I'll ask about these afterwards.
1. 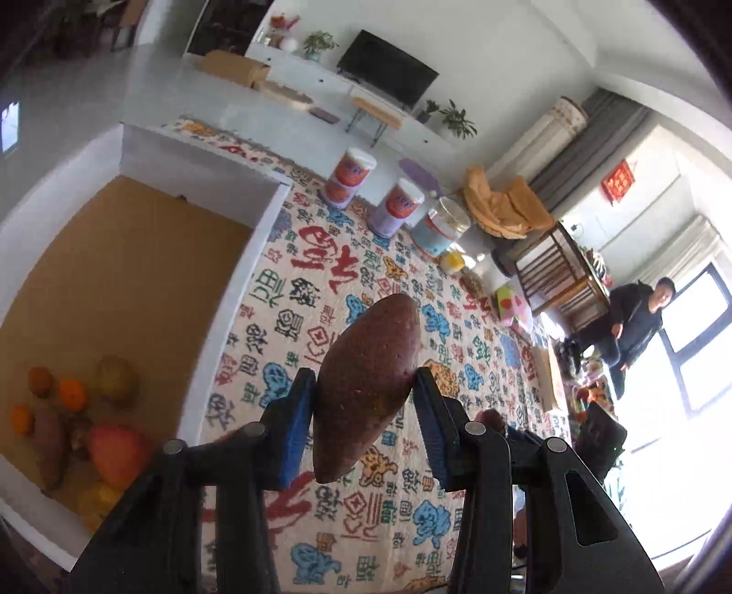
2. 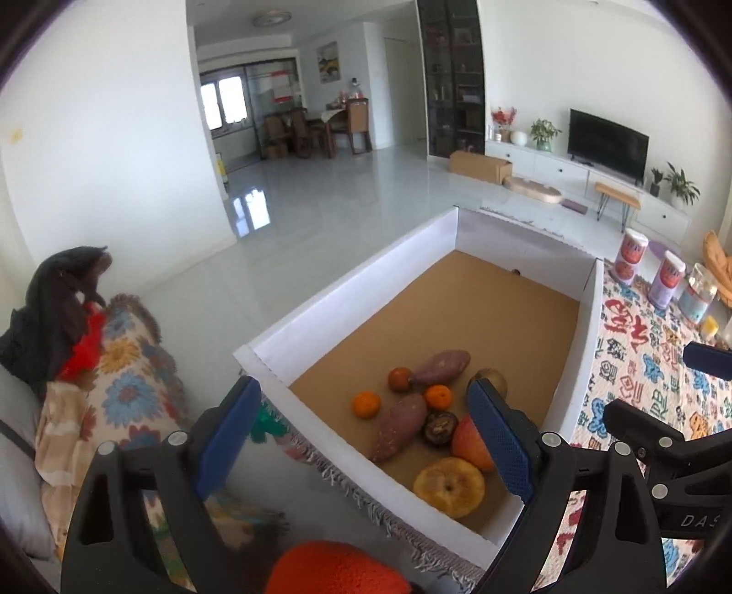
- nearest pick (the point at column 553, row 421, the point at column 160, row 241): the point at column 553, row 421
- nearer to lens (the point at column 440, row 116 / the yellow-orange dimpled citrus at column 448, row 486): the yellow-orange dimpled citrus at column 448, row 486
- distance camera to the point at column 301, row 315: 12.4 inches
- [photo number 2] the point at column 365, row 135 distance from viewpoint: 151.2 inches
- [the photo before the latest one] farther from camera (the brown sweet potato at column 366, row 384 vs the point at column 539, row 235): the point at column 539, row 235
